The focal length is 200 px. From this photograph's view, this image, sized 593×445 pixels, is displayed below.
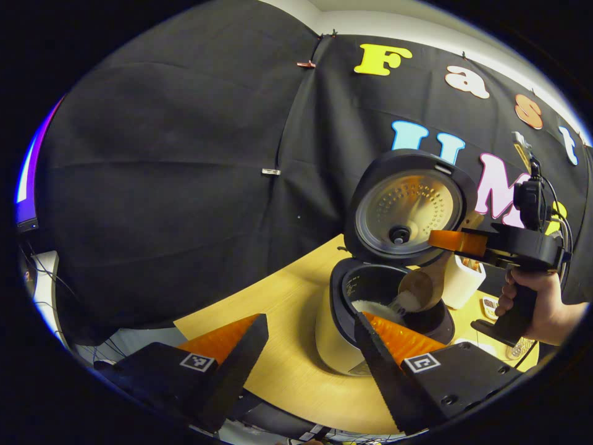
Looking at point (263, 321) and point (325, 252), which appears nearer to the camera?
point (263, 321)

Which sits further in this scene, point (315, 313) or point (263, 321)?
point (315, 313)

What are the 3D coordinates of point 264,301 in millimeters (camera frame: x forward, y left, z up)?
(419, 78, -205)

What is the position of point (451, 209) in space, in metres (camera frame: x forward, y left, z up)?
(0.277, -0.281, 0.028)

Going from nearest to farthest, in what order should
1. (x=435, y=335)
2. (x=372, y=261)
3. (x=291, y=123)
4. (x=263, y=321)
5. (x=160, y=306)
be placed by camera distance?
(x=263, y=321), (x=435, y=335), (x=372, y=261), (x=160, y=306), (x=291, y=123)

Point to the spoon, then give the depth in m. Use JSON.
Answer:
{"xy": [420, 287], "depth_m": 0.269}

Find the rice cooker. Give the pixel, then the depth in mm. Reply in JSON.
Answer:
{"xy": [336, 334], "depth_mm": 222}

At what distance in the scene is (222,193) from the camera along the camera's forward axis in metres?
0.768

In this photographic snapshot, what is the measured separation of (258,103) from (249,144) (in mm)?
225

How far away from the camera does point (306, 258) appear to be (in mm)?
655

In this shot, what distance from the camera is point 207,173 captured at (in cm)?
67.8

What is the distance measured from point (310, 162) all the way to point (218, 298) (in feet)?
3.013

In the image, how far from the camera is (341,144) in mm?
832

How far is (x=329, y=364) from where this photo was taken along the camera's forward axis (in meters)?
0.236

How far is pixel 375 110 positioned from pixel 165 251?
112.3cm

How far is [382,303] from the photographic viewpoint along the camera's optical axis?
39.0 cm

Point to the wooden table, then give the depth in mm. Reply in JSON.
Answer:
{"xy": [281, 371], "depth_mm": 244}

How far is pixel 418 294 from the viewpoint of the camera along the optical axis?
27.1cm

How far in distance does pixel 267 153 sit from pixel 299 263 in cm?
60.5

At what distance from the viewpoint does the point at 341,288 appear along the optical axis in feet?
0.948
